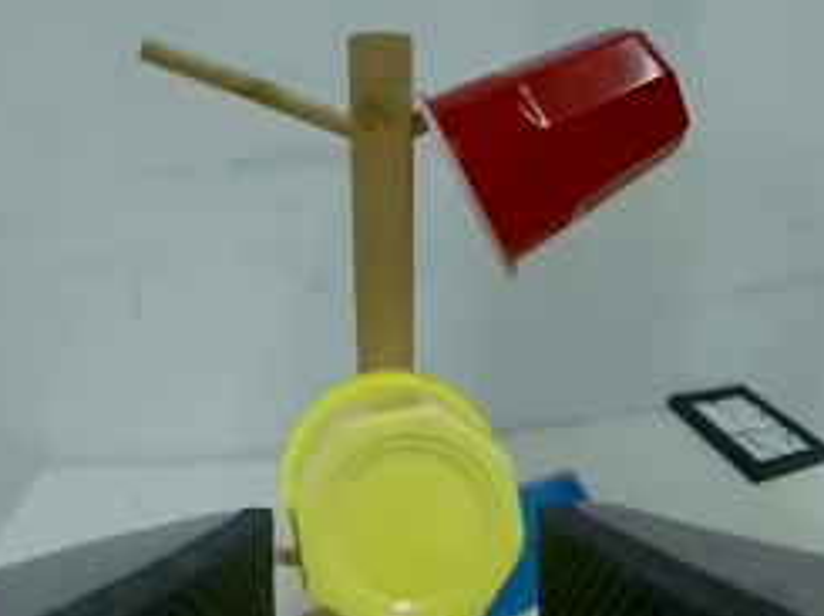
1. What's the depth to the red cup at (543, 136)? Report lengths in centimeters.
about 15 centimeters
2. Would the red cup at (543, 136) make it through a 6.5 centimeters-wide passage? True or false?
true
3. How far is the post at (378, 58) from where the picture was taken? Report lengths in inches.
about 6 inches
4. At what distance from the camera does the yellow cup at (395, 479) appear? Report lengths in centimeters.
about 9 centimeters
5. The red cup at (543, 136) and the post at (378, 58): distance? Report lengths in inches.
about 2 inches
